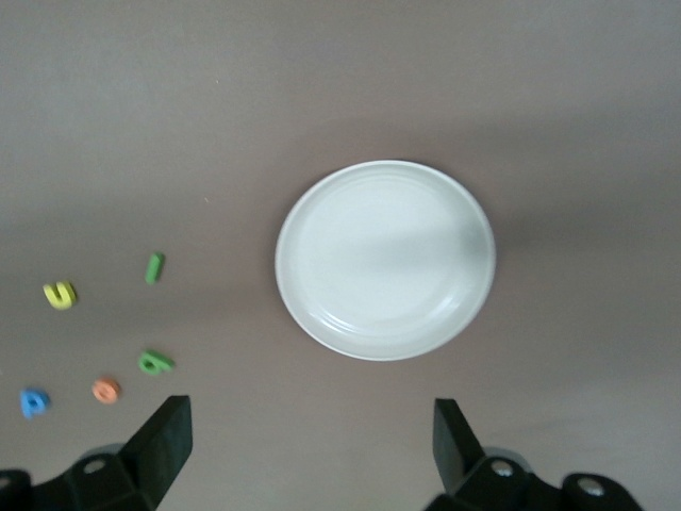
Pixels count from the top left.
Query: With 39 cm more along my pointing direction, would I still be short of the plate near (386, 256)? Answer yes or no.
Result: no
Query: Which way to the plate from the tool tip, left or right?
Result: right
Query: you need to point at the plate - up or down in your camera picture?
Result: up
